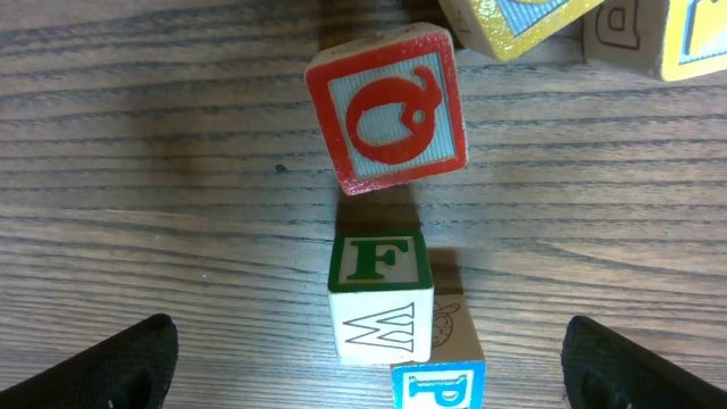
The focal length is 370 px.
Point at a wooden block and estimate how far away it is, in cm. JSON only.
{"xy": [379, 78], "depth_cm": 7.3}
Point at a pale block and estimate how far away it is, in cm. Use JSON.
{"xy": [440, 382], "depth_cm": 11.9}
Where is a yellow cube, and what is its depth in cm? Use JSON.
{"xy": [501, 27], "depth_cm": 6.8}
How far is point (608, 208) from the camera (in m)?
0.12
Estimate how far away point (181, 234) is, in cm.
12.7
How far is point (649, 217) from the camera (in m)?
0.12
